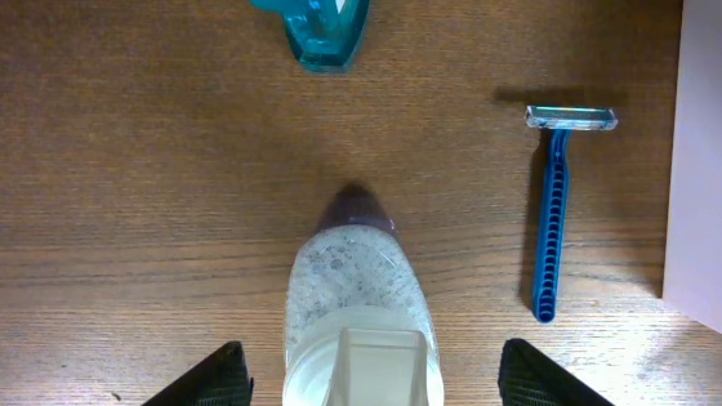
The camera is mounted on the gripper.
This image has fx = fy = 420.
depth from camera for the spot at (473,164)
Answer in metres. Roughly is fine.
0.22 m
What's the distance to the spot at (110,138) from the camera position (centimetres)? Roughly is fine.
22 cm
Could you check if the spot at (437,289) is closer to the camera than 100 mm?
no
